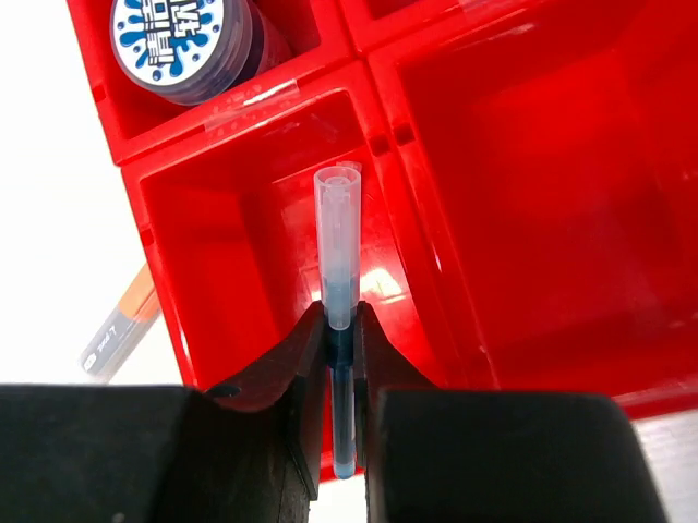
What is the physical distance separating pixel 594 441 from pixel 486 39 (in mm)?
164

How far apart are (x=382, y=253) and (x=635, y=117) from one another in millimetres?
141

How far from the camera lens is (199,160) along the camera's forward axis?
186 mm

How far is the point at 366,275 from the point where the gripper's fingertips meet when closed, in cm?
9.3

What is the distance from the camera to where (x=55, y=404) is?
0.109ft

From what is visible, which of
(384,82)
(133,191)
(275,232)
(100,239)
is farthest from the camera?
(100,239)

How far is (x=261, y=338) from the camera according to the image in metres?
0.232

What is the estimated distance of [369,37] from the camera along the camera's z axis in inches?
6.25

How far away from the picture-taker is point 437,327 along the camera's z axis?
0.157 m

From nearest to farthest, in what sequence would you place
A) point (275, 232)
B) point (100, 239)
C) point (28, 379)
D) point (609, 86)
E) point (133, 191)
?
point (133, 191)
point (609, 86)
point (275, 232)
point (100, 239)
point (28, 379)

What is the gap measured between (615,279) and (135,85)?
0.834 feet

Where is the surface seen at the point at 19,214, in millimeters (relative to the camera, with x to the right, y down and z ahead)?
(-245, -32, 306)

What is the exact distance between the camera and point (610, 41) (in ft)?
0.644

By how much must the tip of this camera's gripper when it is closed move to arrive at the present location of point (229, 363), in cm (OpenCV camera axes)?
(-5.6, 3.1, 5.4)

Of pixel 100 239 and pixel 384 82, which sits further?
pixel 100 239

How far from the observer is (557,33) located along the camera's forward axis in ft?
0.570

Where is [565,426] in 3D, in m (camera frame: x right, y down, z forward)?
(0.016, 0.013, 0.032)

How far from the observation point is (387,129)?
0.522 feet

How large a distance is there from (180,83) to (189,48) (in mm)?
15

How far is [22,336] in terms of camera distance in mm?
309

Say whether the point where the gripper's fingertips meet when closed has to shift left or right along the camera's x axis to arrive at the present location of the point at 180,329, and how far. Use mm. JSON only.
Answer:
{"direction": "left", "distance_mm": 71}

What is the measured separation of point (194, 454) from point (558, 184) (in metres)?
0.224

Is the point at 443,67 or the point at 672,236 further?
the point at 672,236

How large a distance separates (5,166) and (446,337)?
339mm

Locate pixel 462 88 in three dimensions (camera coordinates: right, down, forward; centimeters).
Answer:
(4.9, -8.0, 20.1)

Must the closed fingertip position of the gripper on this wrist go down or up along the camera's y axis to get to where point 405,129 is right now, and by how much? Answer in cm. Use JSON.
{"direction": "up", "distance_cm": 6.7}

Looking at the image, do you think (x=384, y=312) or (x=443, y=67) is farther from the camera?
(x=384, y=312)
